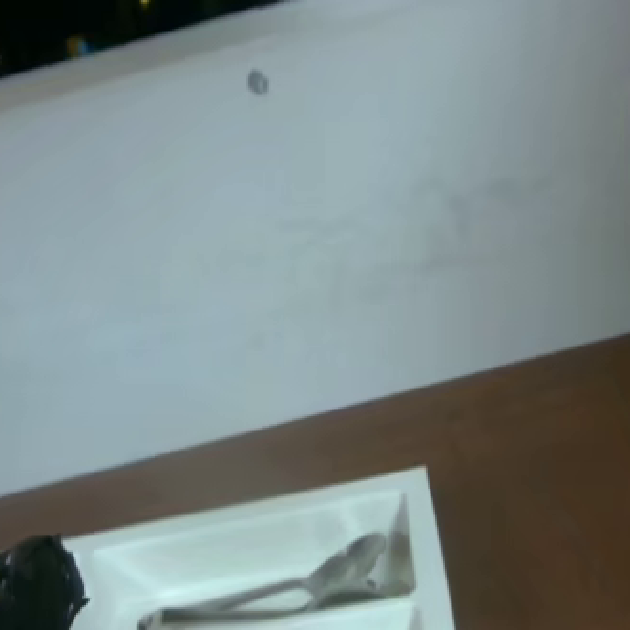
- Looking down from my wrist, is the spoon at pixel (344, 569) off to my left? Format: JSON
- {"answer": true}
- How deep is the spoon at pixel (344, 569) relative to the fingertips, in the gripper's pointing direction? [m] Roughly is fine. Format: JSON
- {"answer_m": 0.25}
